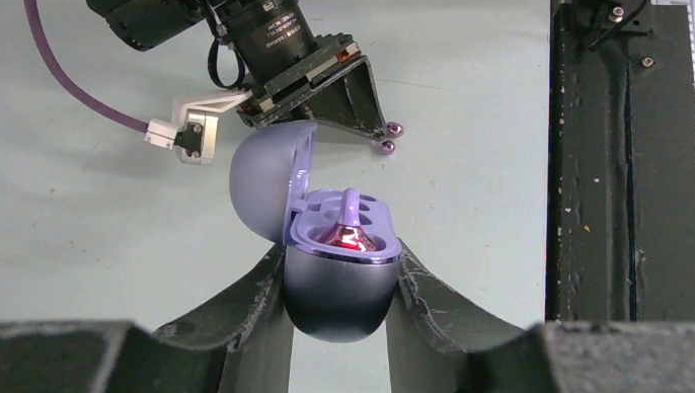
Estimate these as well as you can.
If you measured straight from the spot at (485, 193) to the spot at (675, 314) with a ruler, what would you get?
17.3 centimetres
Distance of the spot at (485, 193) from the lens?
38.5 centimetres
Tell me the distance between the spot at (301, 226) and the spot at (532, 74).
38.9 centimetres
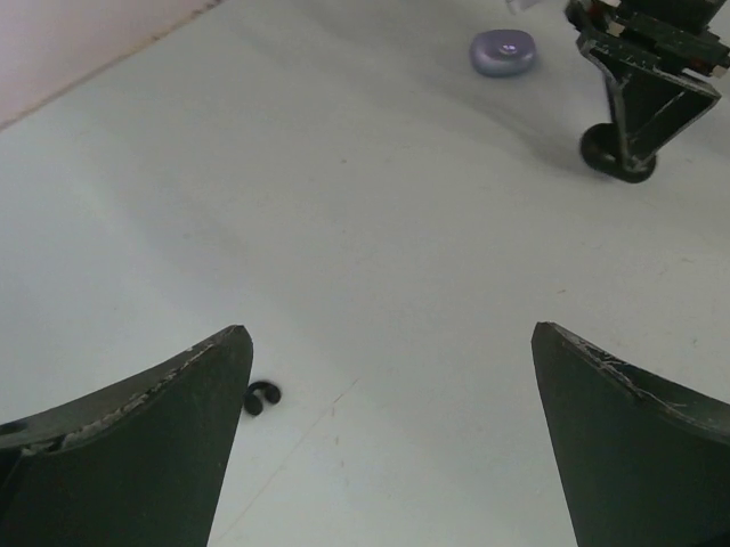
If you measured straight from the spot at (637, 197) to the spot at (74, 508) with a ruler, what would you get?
44.3 centimetres
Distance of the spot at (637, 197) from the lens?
40.6 centimetres
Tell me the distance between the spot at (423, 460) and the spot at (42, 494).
28.3 centimetres
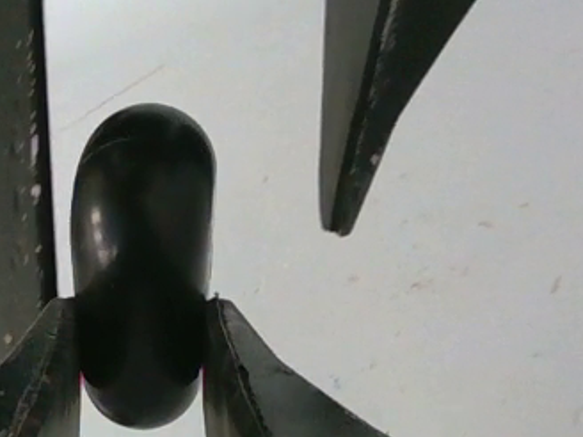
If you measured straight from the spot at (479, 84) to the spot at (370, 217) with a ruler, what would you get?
7.6 centimetres
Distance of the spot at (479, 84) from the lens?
36.6 centimetres
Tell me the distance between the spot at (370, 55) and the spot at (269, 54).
26.1 centimetres
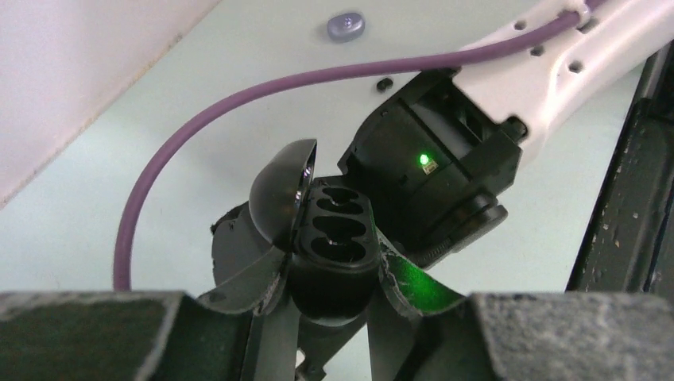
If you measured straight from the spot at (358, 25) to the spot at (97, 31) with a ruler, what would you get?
41.0 centimetres
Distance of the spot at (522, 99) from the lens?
15.8 centimetres
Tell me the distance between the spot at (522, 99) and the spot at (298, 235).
12.4 centimetres
